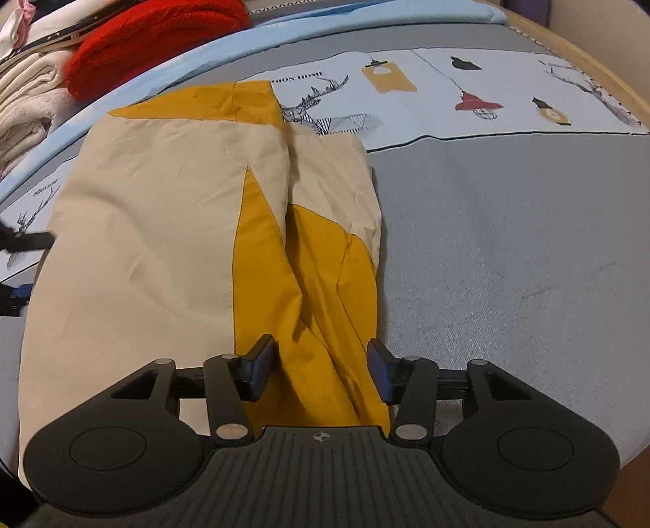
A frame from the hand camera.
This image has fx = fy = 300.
nearer to lens (pixel x=471, y=371 / the red blanket located at x=154, y=36) - Pixel x=471, y=371
farther from camera (the grey cover located at x=507, y=252 vs pixel x=304, y=25) - Pixel x=304, y=25
more distant: pixel x=444, y=115 or pixel x=511, y=307 - Pixel x=444, y=115
which nearer pixel x=363, y=260 or pixel x=291, y=66 - Pixel x=363, y=260
pixel x=406, y=104 camera distance - 33.5 centimetres
